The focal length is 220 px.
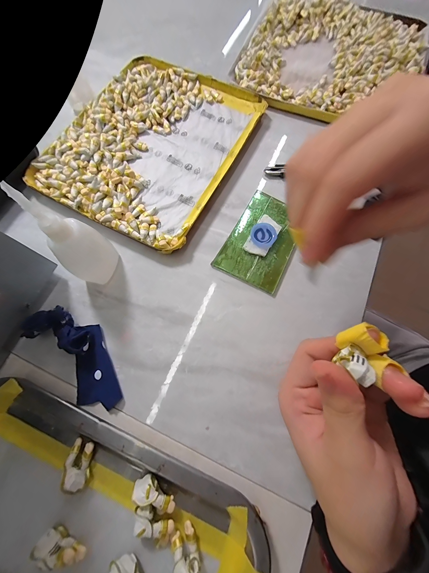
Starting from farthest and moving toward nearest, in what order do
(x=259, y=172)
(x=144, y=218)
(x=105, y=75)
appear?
(x=105, y=75), (x=259, y=172), (x=144, y=218)

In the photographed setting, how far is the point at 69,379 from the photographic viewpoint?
20.0 cm

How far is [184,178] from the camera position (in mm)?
261

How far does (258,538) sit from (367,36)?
0.580 metres

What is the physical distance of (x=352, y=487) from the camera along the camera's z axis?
0.109m

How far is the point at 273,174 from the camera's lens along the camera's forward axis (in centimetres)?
26.0

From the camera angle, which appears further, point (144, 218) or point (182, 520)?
point (144, 218)

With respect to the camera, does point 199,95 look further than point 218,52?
No

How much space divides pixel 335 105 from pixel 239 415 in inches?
14.70

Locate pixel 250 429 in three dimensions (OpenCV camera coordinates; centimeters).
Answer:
(3.1, 12.1, 18.9)

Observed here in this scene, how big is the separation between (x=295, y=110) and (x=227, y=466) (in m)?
0.397

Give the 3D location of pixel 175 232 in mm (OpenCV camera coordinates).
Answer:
(-41, -58, 237)

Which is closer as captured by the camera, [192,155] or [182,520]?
[182,520]

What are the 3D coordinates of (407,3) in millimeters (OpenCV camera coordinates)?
(315, -463, 363)

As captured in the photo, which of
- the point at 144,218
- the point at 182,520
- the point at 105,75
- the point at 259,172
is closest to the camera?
the point at 182,520

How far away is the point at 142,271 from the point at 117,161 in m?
0.133

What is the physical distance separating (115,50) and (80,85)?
121mm

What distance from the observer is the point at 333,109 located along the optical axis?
0.279 metres

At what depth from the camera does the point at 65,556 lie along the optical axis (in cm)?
14.8

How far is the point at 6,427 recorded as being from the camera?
0.186 m

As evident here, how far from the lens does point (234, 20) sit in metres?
0.343

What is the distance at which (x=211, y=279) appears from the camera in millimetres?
228

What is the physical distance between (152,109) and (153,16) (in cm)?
23.0
